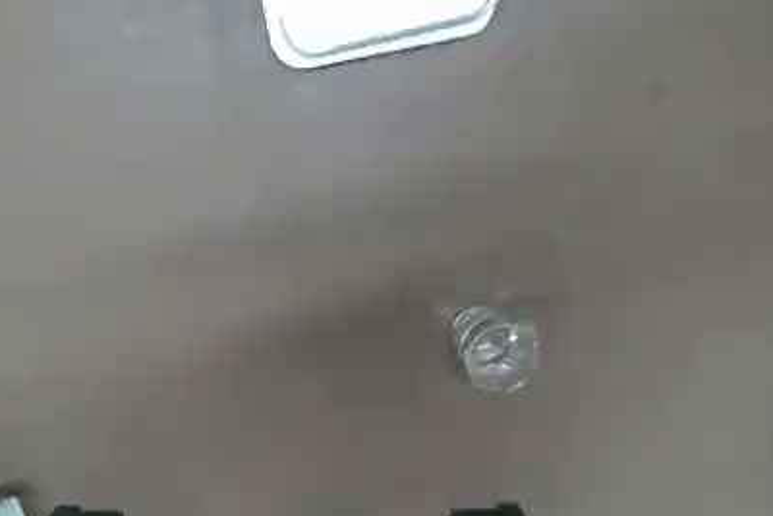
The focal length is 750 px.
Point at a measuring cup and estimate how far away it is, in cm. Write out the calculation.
Pixel: (493, 348)
Opposite edges: (455, 349), (540, 349)
Apparent size = 540 - 455 = 85 px
True size ≈ 6.6 cm
Depth = focal length * true size / apparent size = 750 * 6.6 / 85 = 58.2 cm
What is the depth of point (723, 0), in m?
0.516
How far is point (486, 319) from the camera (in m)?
0.555
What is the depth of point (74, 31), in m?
0.485
